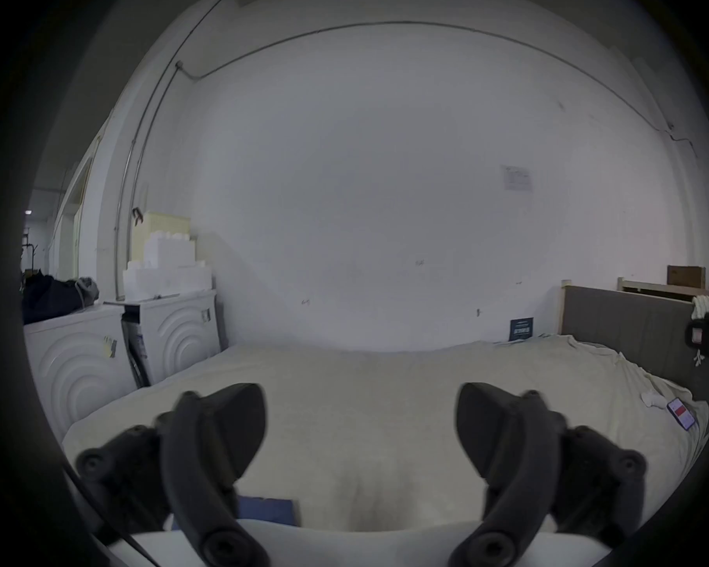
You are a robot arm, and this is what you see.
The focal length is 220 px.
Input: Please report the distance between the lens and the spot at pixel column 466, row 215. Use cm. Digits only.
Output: 108.8
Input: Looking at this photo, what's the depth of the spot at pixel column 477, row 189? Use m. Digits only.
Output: 1.064
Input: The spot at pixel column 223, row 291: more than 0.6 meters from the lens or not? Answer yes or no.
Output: yes
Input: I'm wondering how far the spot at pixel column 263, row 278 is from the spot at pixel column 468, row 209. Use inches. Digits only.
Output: 50.1
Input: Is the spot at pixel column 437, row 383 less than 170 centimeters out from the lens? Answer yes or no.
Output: yes
